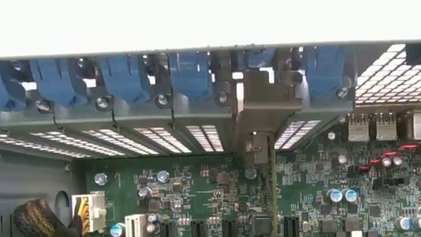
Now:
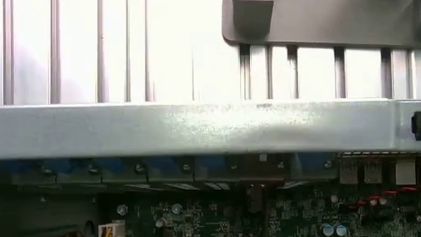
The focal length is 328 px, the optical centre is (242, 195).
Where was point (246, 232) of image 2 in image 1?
[242, 201]
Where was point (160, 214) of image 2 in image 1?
[144, 184]
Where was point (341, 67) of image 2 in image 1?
hidden
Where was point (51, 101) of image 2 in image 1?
hidden
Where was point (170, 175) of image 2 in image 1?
[142, 111]
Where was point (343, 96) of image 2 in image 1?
hidden
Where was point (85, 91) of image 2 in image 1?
hidden
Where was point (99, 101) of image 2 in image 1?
hidden
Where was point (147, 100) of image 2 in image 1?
hidden
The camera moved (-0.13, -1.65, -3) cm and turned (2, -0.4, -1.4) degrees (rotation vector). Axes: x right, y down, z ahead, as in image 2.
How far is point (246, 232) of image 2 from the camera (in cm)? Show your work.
In image 1: (242, 201)
Lens distortion: small
With the camera's turn undone = (242, 201) rotated by (-2, 0.4, 1.4) degrees = (244, 212)
Parallax in y = 212 - 232 = -20 px
Pixels from centre = 212 - 195 = 17 px
Depth = (focal length * move down - pixels from centre * move ahead) / parallax = (328 * (-1.65) - 17 * (-3)) / (-20) = (-541.2 - (-51)) / (-20) = -490.2 / (-20) = 24.5 cm
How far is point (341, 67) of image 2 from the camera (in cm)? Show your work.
In image 1: hidden, so can't triangulate
Depth: about 27.5 cm
